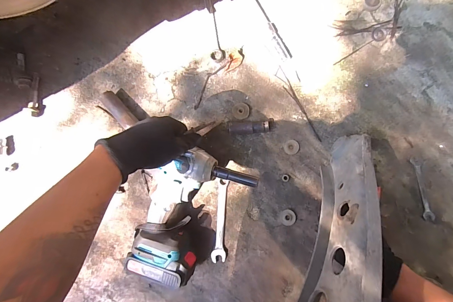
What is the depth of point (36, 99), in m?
0.582
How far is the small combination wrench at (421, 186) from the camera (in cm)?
48.6
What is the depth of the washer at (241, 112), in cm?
54.5
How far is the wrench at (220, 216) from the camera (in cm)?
51.8
